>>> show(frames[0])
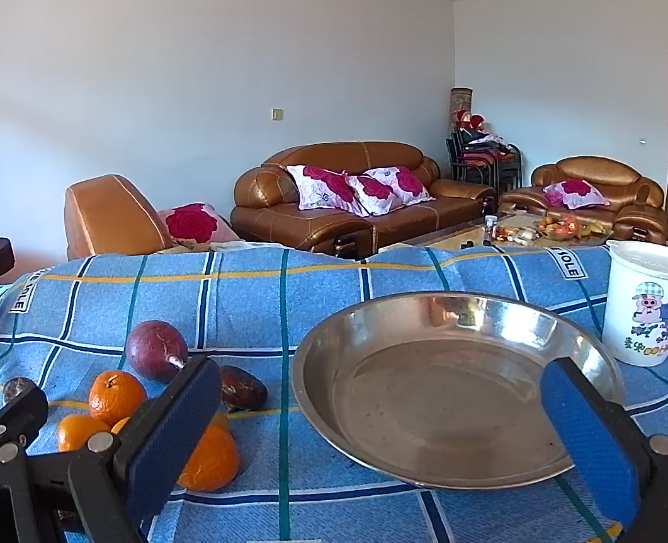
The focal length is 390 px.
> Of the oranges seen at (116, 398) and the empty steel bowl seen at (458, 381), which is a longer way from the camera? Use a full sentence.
Between the oranges seen at (116, 398) and the empty steel bowl seen at (458, 381), the greater distance from the camera belongs to the empty steel bowl.
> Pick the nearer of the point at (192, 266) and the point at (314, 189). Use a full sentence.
In this photo, of the point at (192, 266) and the point at (314, 189), the one closer to the camera is the point at (192, 266).
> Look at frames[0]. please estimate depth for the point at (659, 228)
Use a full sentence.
The photo places the point at (659, 228) at a depth of 86.7 inches.
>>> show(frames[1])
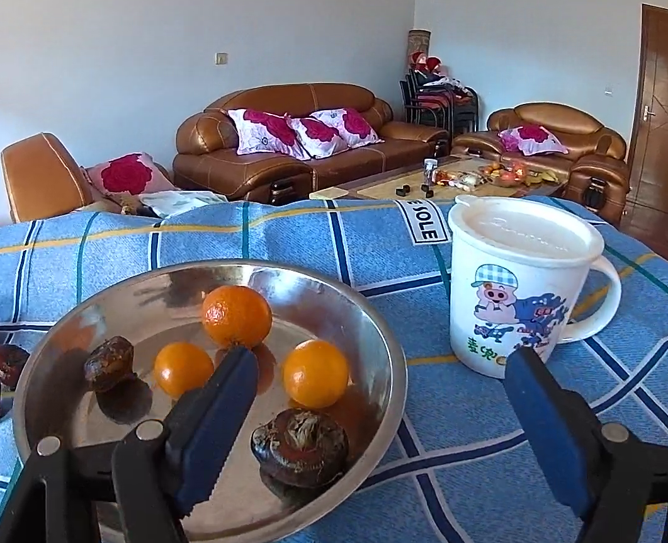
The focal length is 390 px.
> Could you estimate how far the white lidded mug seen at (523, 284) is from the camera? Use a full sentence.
In this image, the depth of the white lidded mug seen at (523, 284) is roughly 7.4 inches.
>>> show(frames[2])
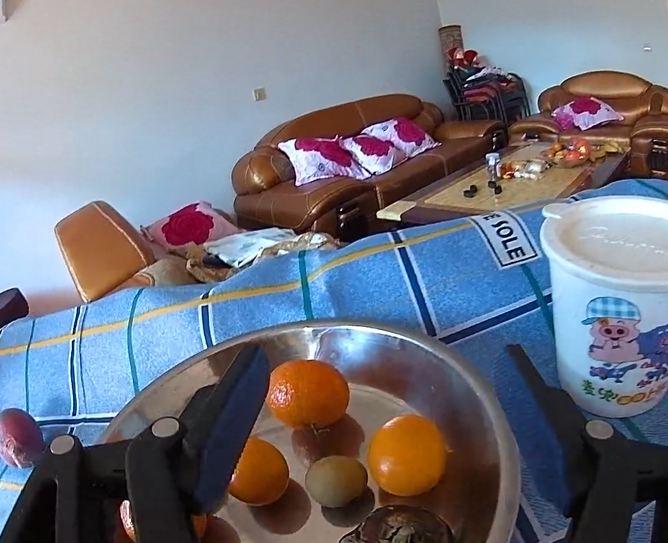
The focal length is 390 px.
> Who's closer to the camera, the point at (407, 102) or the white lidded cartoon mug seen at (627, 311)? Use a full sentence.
Measured from the camera, the closer of the point at (407, 102) and the white lidded cartoon mug seen at (627, 311) is the white lidded cartoon mug seen at (627, 311).
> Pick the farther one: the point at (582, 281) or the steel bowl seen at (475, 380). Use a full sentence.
Of the pair the point at (582, 281) and the steel bowl seen at (475, 380), the one farther out is the steel bowl seen at (475, 380).
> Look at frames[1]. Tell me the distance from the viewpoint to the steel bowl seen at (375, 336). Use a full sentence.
The camera depth at the steel bowl seen at (375, 336) is 8.9 inches.
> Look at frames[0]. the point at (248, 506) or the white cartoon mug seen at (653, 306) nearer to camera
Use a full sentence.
Comparing the point at (248, 506) with the white cartoon mug seen at (653, 306), the nearer to the camera is the point at (248, 506).
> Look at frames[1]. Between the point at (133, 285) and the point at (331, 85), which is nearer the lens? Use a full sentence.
Comparing the point at (331, 85) and the point at (133, 285), the smaller distance from the camera belongs to the point at (133, 285).
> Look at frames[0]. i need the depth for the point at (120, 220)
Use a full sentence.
The estimated depth of the point at (120, 220) from the camera is 45.7 inches.
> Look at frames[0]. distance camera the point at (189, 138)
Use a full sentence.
Relative to the camera, the point at (189, 138) sits at a depth of 93.8 inches.
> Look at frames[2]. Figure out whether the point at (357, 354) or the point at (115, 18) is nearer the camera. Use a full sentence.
Of the point at (115, 18) and the point at (357, 354), the shallower in depth is the point at (357, 354).
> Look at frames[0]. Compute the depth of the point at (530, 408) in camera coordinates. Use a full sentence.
Seen from the camera, the point at (530, 408) lies at a depth of 9.6 inches.
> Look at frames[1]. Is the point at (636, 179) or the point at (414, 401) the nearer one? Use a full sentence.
Between the point at (414, 401) and the point at (636, 179), the nearer to the camera turns out to be the point at (414, 401).
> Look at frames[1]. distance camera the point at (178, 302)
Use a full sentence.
From where the picture was taken, the point at (178, 302) is about 11.3 inches away.
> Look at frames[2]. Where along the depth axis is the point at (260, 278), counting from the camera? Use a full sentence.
The camera is separated from the point at (260, 278) by 11.8 inches.
